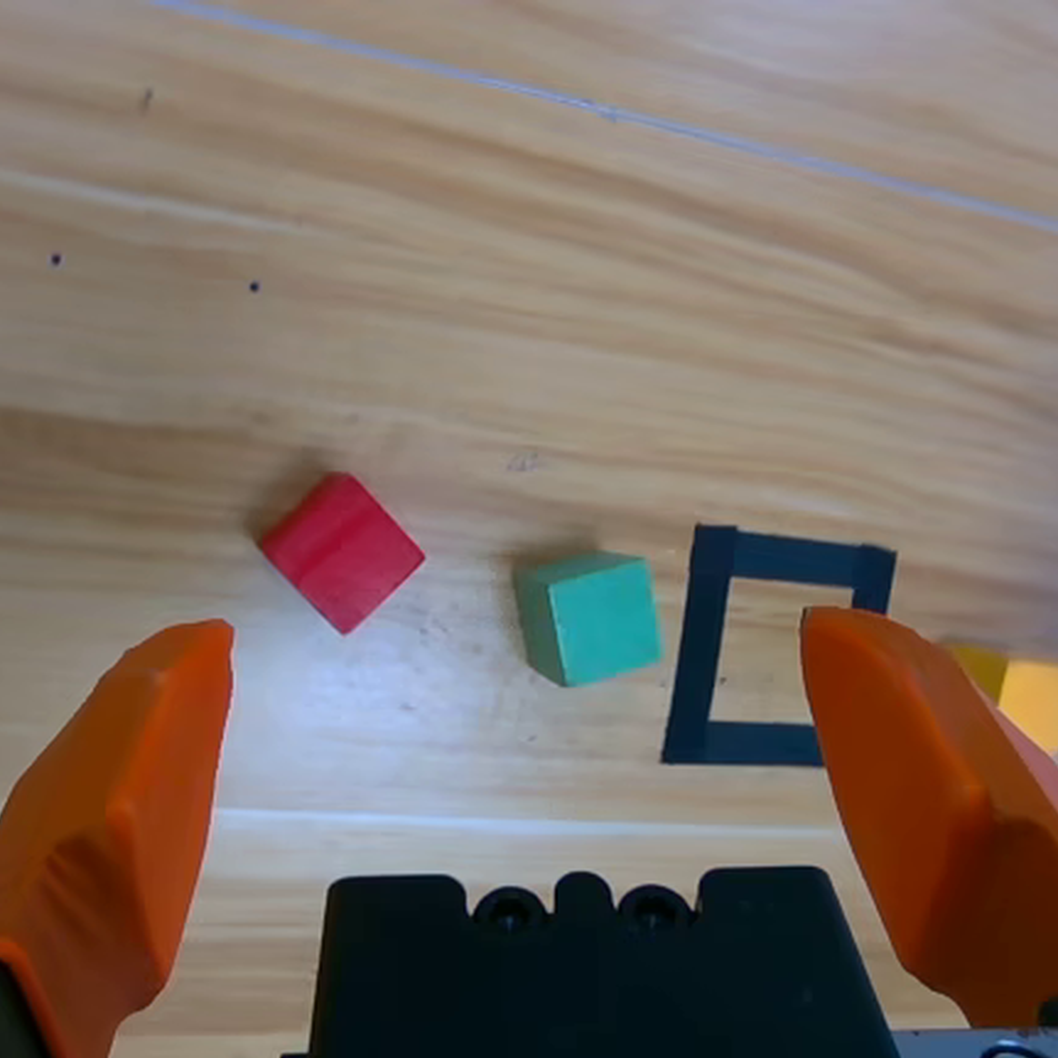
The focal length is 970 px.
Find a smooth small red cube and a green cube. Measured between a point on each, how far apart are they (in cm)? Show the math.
Smooth small red cube: at (342, 551), depth ≈ 32.4 cm
Green cube: at (587, 607), depth ≈ 35.0 cm
Offset across the image ≈ 8.8 cm
Depth offset = 35.0 − 32.4 = 2.6 cm
Total distance = √(offset across the image² + depth offset²) = √(8.8² + 2.6²) = 9.2 cm
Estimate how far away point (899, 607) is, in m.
0.43
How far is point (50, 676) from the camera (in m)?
0.34
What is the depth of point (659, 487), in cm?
39.6
